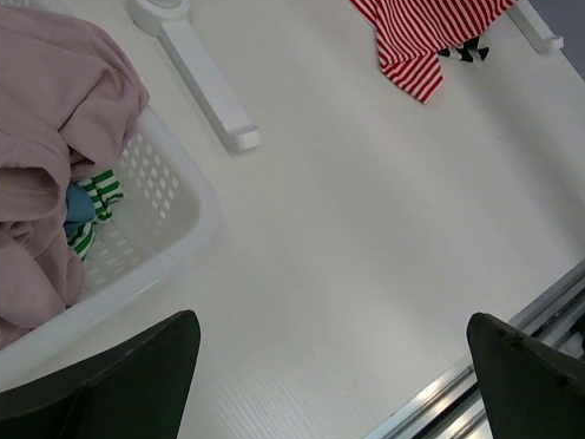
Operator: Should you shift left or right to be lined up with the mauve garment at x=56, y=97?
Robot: Left
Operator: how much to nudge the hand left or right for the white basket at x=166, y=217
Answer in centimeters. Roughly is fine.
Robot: Left: 13 cm
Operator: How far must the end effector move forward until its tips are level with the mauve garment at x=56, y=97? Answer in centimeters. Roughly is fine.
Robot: Roughly 18 cm
